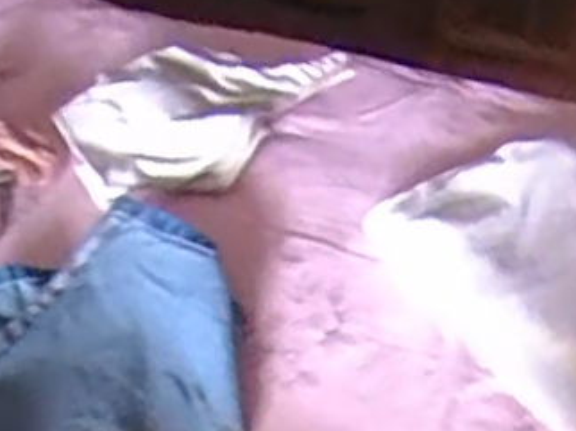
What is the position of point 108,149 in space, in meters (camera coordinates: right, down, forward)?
(-0.148, -0.054, 0.891)

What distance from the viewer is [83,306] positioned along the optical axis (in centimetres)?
76.2

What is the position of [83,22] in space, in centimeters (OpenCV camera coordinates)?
(-20.3, -19.1, 107.5)

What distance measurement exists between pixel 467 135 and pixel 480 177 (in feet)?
0.421

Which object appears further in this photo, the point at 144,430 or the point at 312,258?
the point at 312,258

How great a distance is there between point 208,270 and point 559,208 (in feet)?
0.867

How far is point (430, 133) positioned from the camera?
0.950 metres

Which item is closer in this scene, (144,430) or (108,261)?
(144,430)

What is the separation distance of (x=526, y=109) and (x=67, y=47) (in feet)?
1.431

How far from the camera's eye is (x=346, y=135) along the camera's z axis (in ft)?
3.063

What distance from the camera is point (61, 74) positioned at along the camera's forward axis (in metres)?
1.007

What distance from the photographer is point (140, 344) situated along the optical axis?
0.735m

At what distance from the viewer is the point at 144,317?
750 mm

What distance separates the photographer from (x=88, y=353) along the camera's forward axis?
2.454 feet

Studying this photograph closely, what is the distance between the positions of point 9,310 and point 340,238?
0.263m

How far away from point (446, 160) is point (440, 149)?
0.035 feet

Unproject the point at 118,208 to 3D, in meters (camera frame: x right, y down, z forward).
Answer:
(-0.127, -0.005, 0.808)

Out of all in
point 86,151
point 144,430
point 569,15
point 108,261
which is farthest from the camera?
point 569,15

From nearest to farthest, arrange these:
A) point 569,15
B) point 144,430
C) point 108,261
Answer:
point 144,430
point 108,261
point 569,15

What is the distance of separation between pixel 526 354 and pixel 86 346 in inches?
11.89

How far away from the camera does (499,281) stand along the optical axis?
2.507ft

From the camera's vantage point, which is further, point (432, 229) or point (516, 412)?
point (432, 229)

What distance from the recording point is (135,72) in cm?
93.8
